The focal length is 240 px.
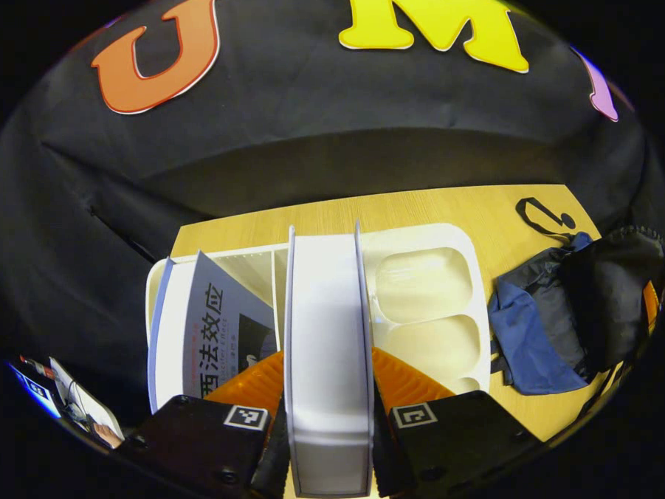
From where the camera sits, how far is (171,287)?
0.135 metres

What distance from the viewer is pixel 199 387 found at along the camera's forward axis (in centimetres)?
10.2

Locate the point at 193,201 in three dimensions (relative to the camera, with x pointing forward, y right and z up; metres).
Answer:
(0.441, -0.303, 0.118)

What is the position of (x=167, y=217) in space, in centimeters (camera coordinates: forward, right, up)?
(48.6, -41.7, 9.3)

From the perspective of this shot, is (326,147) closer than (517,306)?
No

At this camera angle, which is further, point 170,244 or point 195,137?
point 170,244

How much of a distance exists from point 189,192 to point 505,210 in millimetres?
693

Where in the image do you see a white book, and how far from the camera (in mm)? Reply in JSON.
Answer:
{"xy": [329, 328], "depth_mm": 113}

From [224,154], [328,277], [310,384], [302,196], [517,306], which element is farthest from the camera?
[302,196]

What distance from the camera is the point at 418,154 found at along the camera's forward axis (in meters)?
0.383

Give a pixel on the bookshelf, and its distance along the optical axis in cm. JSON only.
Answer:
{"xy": [429, 239], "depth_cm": 19.3}

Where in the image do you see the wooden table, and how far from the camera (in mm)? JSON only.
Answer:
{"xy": [422, 207], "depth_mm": 448}

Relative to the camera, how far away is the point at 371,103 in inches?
11.69

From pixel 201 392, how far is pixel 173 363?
0.026 meters

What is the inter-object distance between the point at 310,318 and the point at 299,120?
13.37 inches

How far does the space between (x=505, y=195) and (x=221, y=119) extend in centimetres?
62.2

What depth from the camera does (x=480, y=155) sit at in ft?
1.230

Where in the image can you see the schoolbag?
[563, 314]

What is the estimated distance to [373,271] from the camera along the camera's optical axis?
18.9 cm

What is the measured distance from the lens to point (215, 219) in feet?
1.635

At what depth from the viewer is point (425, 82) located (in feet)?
0.841
